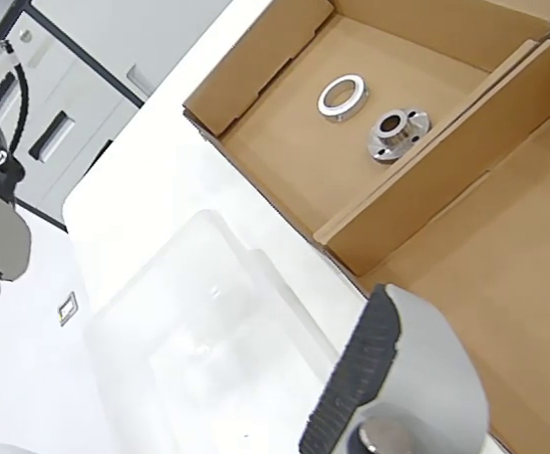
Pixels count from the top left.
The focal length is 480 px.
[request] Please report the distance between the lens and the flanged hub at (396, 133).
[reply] 501 millimeters
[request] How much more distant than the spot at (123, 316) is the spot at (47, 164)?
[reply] 623 millimeters
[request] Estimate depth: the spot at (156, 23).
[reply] 1069 millimeters
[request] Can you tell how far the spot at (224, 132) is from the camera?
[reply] 670 millimeters
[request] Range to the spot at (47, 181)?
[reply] 1147 millimeters
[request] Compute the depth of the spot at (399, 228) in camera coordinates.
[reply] 446 millimeters
